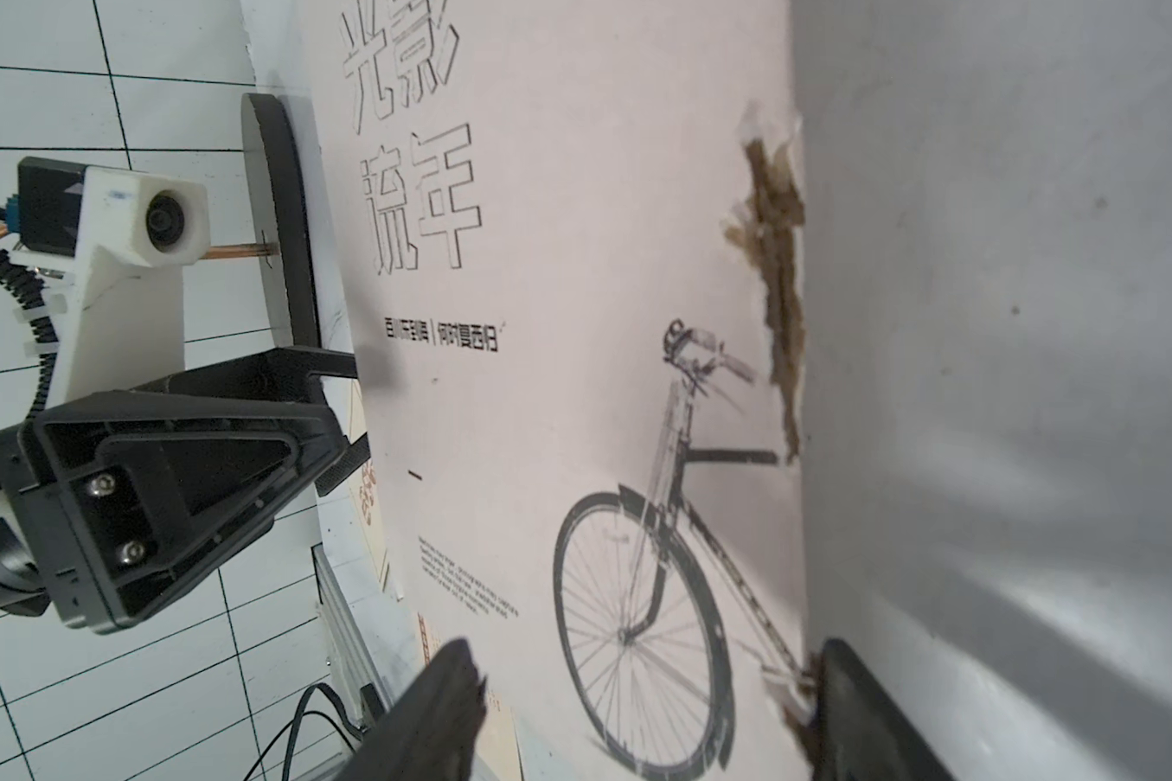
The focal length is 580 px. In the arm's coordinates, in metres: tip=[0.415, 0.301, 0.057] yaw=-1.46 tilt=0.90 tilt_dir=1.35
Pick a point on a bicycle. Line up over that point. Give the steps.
Bicycle: at (648, 584)
Where the gripper would land: (696, 638)
Gap right in the picture ≈ -0.014 m
Gap up in the picture ≈ 0.004 m
Picture right, in the arm's axes = (cos(yaw), sin(yaw)) = (cos(-1.46), sin(-1.46)) = (0.111, -0.994)
Picture up, in the arm's axes = (-sin(yaw), cos(yaw)) = (0.994, 0.111)
Move = gap right · picture right + gap up · picture up = -0.014 · (0.111, -0.994) + 0.004 · (0.994, 0.111) = (0.002, 0.014) m
Target = tip + move = (0.415, 0.301) + (0.002, 0.014) = (0.417, 0.315) m
Distance to move = √(0.002² + 0.014²) = 0.014 m
Lined up to begin with (within 0.02 m)? 0.014 < 0.02, so yes
